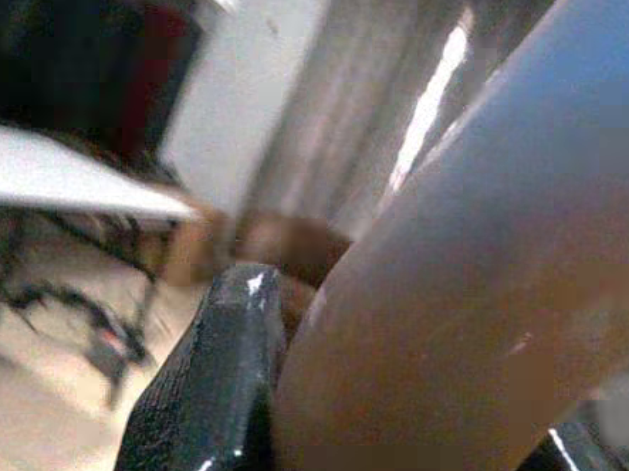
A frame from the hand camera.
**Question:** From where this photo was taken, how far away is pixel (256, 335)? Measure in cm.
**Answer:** 6.9 centimeters

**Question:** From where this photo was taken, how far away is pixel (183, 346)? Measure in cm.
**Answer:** 7.3 centimeters

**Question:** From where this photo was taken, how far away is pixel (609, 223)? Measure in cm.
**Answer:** 5.8 centimeters

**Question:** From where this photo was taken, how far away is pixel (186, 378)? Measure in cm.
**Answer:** 6.2 centimeters

